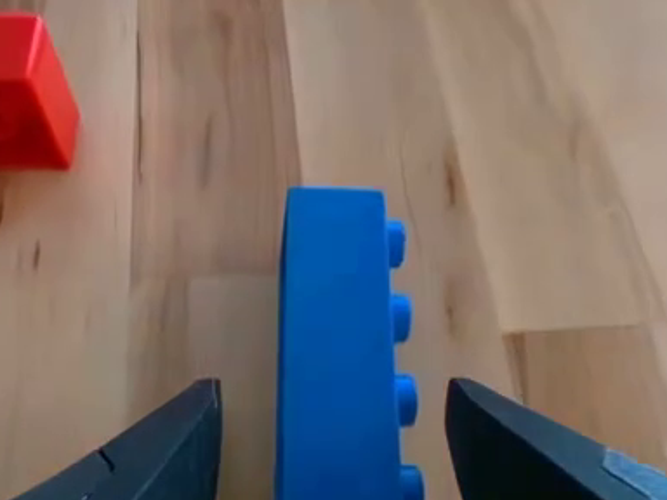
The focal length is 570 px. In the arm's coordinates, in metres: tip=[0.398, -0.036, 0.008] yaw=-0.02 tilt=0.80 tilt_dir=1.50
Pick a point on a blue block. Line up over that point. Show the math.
Blue block: pixel (348, 488)
Going straight down, the gripper lands at: (341, 401)
Error right in the picture ≈ -0.002 m
Error up in the picture ≈ -0.018 m
Picture right, in the arm's axes = (cos(yaw), sin(yaw)) = (cos(-0.02), sin(-0.02)) = (1.000, -0.020)
Picture up, in the arm's axes = (-sin(yaw), cos(yaw)) = (0.020, 1.000)
Move = error right * picture right + error up * picture up = -0.002 * (1.000, -0.020) + (-0.018) * (0.020, 1.000) = (-0.002, -0.018) m
Goal = tip + move = (0.398, -0.036) + (-0.002, -0.018) = (0.396, -0.054) m
Distance to move = sqrt((-0.002)^2 + (-0.018)^2) = 0.018 m
Lined up before moving (within 0.02 m)? 0.018 < 0.02, so yes
